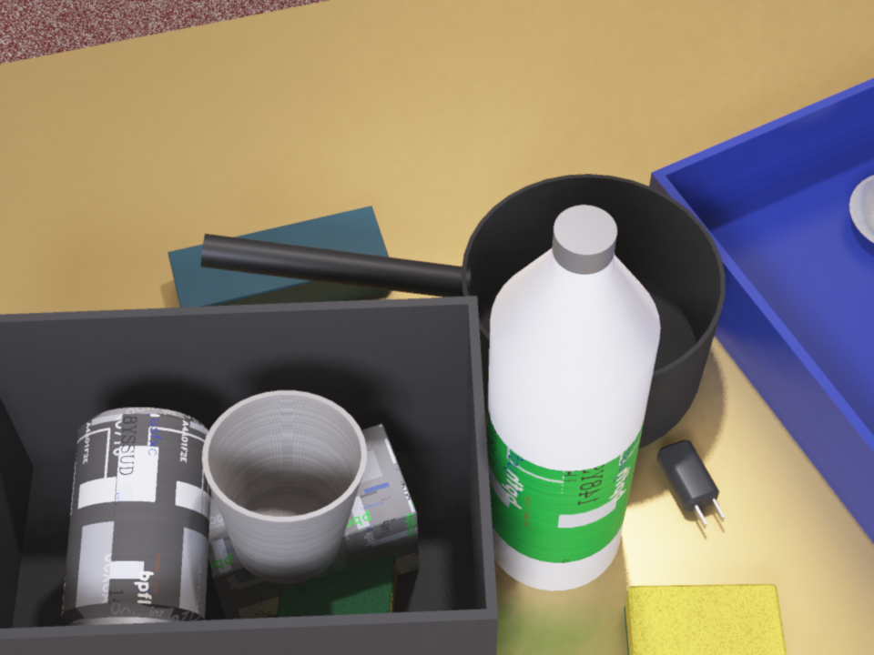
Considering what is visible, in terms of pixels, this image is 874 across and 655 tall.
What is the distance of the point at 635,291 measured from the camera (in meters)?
0.749

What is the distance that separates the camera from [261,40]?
122.1cm

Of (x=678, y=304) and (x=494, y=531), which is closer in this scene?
(x=494, y=531)

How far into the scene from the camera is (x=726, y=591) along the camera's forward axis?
90.6 centimetres

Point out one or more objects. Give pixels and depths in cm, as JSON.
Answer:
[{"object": "jar", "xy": [137, 520], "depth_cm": 81.4}, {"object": "cup", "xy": [285, 478], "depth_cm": 87.8}]

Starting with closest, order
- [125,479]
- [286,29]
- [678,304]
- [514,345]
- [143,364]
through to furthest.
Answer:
1. [514,345]
2. [125,479]
3. [143,364]
4. [678,304]
5. [286,29]

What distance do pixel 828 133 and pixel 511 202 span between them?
0.865 ft

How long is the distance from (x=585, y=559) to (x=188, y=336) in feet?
0.904

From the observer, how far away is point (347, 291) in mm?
1062

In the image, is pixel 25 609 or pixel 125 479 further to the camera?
pixel 25 609

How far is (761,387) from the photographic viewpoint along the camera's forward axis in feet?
3.331

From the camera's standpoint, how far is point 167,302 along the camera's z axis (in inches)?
42.24

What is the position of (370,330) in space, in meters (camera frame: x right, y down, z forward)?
(-0.039, 0.002, 0.878)

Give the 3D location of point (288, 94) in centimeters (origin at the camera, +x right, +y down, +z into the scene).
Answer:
(-11.8, -18.6, 118.7)

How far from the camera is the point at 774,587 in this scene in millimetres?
907

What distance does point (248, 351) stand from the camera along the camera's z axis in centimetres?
89.2

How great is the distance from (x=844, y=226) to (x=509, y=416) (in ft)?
1.370

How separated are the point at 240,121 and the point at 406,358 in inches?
13.76
